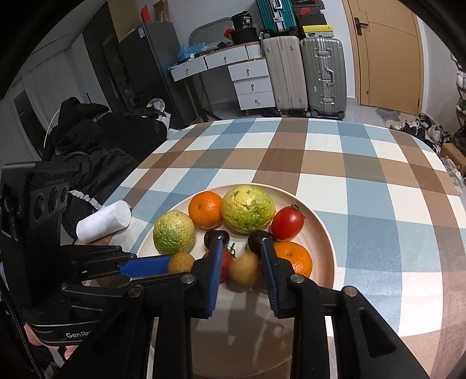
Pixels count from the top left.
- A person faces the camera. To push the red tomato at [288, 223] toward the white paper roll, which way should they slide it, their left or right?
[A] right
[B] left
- A
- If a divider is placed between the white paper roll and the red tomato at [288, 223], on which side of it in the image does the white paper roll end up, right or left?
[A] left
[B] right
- A
